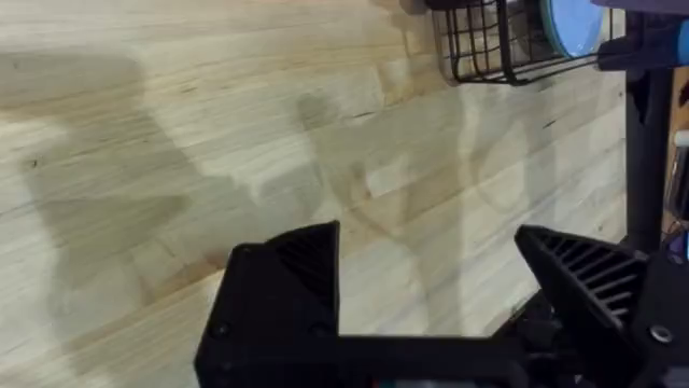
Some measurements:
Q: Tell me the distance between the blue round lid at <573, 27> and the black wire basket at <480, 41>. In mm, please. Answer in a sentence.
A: The distance separating the blue round lid at <573, 27> and the black wire basket at <480, 41> is roughly 214 mm.
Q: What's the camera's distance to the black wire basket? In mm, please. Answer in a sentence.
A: The black wire basket appears at a camera distance of 517 mm.
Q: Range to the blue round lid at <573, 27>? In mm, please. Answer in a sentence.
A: The estimated depth of the blue round lid at <573, 27> from the camera is 615 mm.
